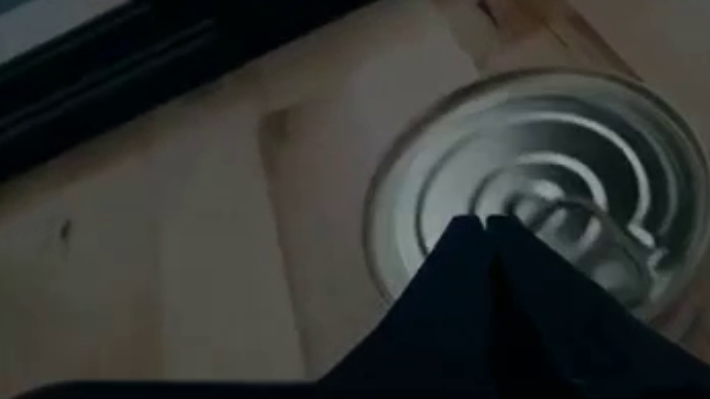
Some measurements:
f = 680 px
Find the depth of the silver-topped tin seen at 544,198. No need to be exact. -> 6 in
